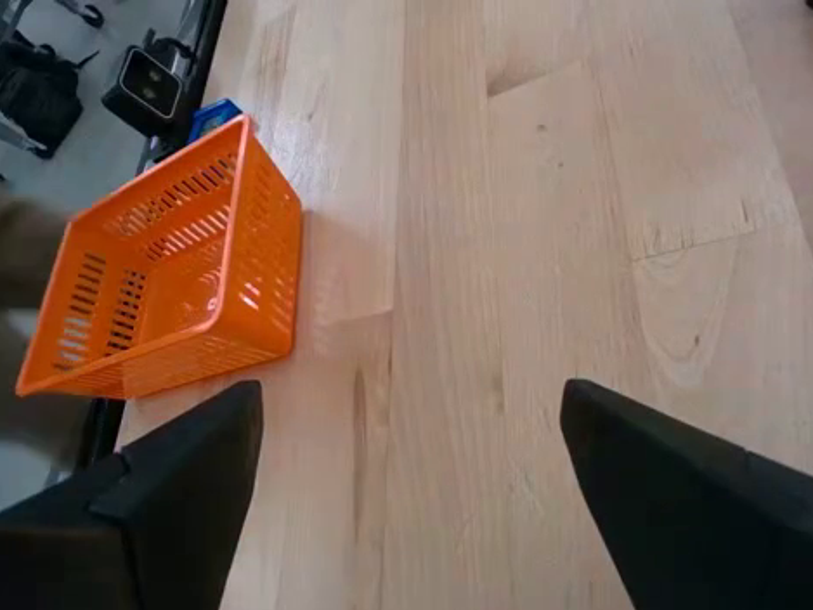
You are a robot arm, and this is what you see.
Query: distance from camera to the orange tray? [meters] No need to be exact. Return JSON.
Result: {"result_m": 0.33}
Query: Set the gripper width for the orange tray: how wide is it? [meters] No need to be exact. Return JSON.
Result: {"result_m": 0.16}
